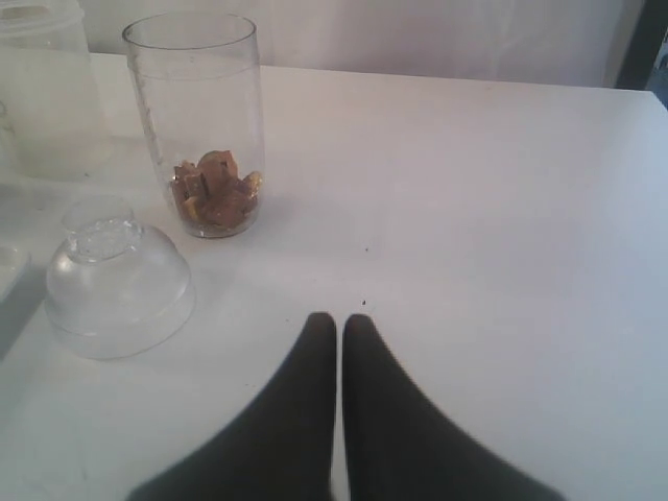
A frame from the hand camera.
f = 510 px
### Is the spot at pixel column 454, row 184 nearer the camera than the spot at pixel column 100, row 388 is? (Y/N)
N

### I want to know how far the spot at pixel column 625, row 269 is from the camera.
15.1 in

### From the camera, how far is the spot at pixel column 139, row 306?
12.3 in

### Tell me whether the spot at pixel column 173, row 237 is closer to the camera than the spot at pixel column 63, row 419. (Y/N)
N

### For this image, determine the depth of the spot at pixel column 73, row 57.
17.7 in

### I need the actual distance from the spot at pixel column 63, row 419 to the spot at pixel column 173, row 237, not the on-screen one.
6.4 in

